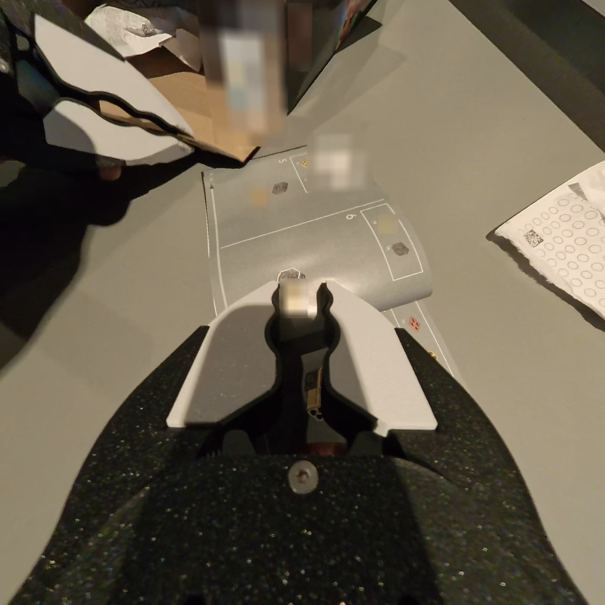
Input: For the log: distance between pixel x=542, y=160 and pixel x=436, y=449? Use cm.
Output: About 27.0 cm.
Input: For the log: distance between pixel x=20, y=9 and pixel x=535, y=128? Use cm.
Output: About 36.3 cm.
Input: For the log: distance between pixel x=495, y=387 and pixel x=164, y=42? Use cm.
Output: About 39.2 cm.
Input: Which is the more faraway one, pixel x=436, y=449 or pixel x=20, y=9?
Output: Pixel x=20, y=9.
Input: Check if pixel x=535, y=128 is closer to camera than pixel x=495, y=387.
Output: No.
